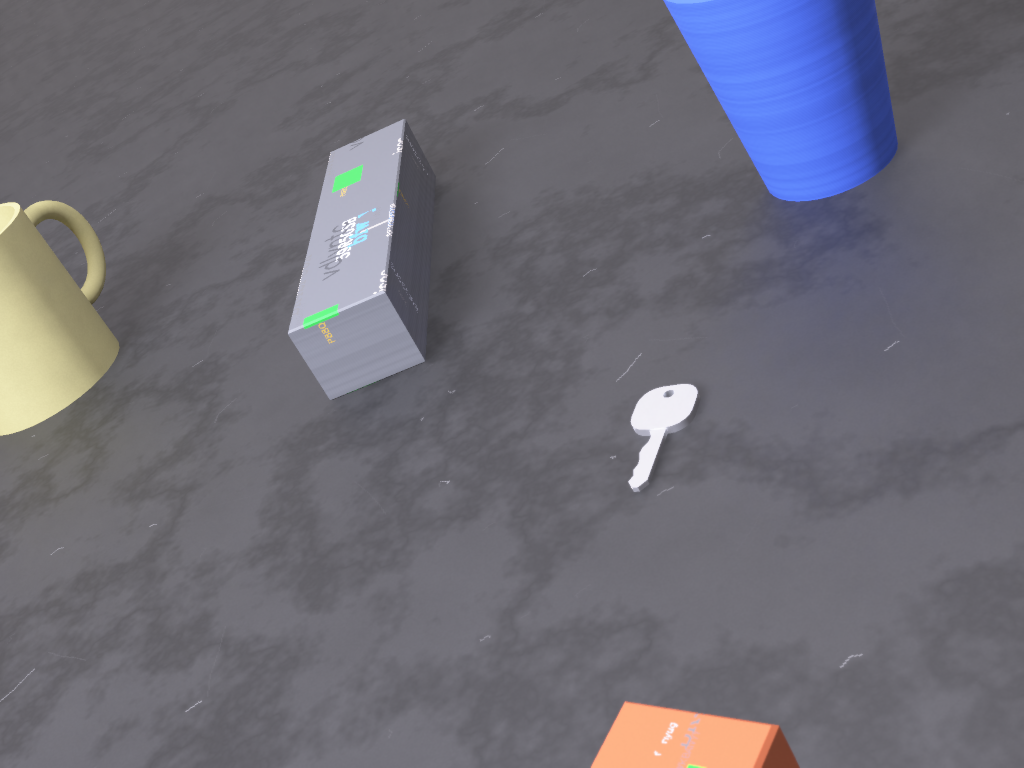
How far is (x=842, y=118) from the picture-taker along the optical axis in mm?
475

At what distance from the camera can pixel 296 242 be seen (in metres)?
0.70

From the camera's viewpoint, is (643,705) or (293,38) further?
(293,38)

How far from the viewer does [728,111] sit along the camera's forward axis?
494 mm

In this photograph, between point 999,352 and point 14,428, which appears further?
point 14,428

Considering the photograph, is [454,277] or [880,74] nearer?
[880,74]

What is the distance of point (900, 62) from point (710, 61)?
5.08 inches

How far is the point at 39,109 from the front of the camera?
4.291 feet

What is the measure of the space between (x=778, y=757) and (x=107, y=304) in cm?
62.6

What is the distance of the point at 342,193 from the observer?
2.037 ft

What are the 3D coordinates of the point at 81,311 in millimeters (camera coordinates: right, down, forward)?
(-220, -37, 667)

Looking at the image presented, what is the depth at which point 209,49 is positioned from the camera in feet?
3.89

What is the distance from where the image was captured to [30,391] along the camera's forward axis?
649 mm

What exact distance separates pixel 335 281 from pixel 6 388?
0.691ft

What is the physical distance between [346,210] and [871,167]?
9.38 inches

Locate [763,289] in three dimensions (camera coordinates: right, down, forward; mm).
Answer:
(90, -34, 465)

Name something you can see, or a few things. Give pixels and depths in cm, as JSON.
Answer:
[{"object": "box", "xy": [368, 264], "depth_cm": 54.0}, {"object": "mug", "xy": [47, 318], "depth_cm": 64.6}]

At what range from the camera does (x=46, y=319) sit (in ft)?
2.12
